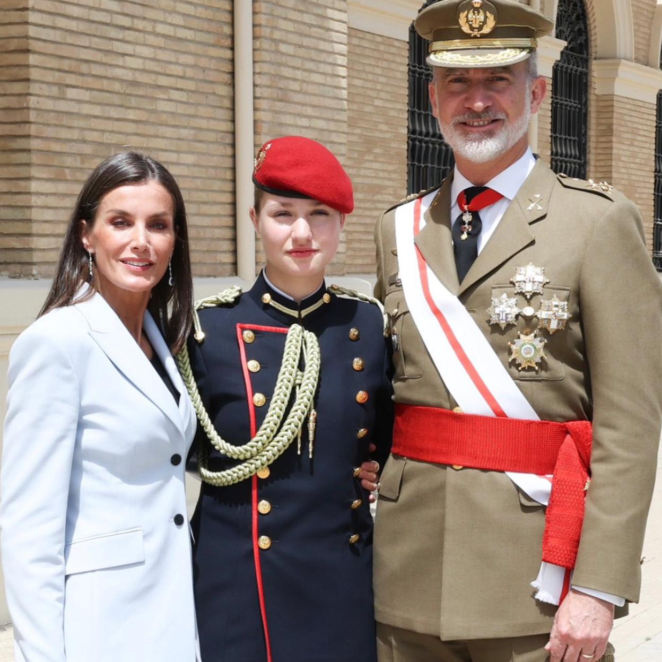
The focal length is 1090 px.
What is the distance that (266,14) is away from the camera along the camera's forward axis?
6805 mm

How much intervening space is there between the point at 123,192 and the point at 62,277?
0.24m

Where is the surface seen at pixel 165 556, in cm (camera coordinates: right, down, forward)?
(-37, 50, 241)

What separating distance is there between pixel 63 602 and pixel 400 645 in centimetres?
87

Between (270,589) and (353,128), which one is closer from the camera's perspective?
(270,589)

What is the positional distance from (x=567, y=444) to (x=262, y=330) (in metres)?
0.79

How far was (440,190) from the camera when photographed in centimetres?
290

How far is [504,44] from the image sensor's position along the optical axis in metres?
2.73

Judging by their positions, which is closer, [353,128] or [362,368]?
[362,368]

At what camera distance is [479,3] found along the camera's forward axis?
2744mm

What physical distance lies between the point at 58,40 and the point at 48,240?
1.01 meters

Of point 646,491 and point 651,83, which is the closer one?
point 646,491

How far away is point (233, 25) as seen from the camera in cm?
671

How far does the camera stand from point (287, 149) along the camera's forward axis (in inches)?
104

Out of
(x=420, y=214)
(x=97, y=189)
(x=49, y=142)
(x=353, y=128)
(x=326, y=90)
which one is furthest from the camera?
(x=353, y=128)

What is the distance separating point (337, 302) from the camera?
111 inches

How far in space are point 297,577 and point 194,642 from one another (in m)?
0.28

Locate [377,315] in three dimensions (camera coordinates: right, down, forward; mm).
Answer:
(123, -40, 2865)

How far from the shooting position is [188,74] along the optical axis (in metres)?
6.38

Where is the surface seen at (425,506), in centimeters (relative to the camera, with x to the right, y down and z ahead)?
(23, 43, 267)

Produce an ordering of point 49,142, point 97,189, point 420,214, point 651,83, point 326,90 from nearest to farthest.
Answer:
1. point 97,189
2. point 420,214
3. point 49,142
4. point 326,90
5. point 651,83

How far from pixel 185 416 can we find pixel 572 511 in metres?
0.91

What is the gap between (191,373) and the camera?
2623mm
